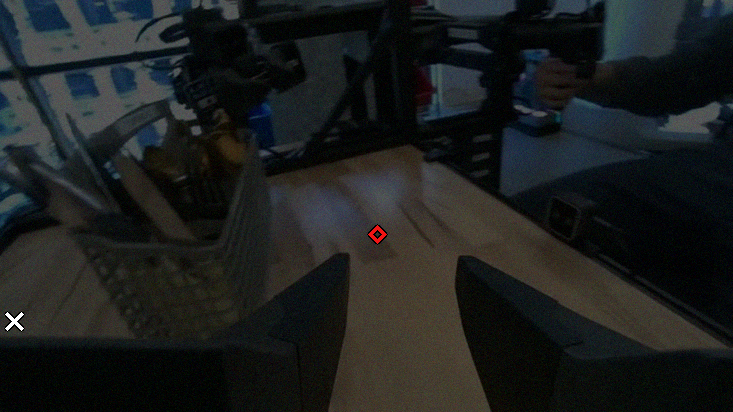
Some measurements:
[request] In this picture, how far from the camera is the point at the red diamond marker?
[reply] 1.6 ft.
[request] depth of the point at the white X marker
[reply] 1.4 ft.
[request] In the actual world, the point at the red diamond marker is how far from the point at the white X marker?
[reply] 1.4 ft.
